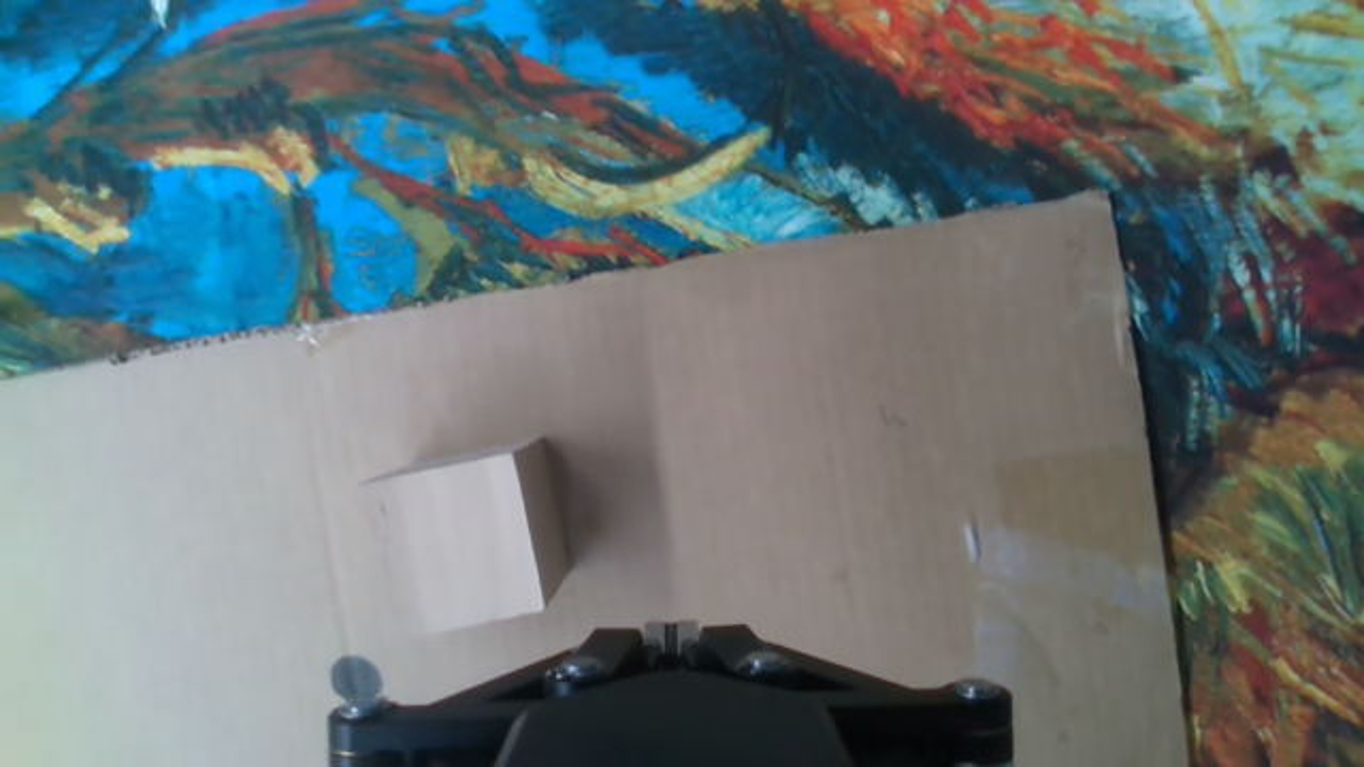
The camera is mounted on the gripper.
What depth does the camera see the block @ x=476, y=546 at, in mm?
354 mm
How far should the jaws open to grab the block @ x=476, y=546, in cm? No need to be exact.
7 cm
